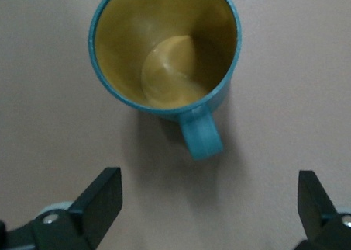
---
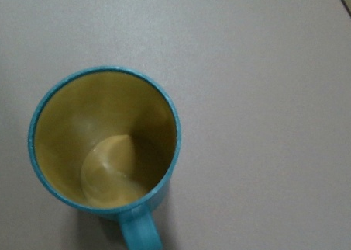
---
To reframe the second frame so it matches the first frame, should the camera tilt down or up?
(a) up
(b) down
b
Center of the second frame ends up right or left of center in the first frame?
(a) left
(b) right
b
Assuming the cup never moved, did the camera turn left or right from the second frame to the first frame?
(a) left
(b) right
a
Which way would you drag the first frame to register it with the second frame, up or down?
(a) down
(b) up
a
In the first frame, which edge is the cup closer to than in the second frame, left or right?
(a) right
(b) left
a
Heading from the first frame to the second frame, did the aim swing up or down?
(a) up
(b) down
a
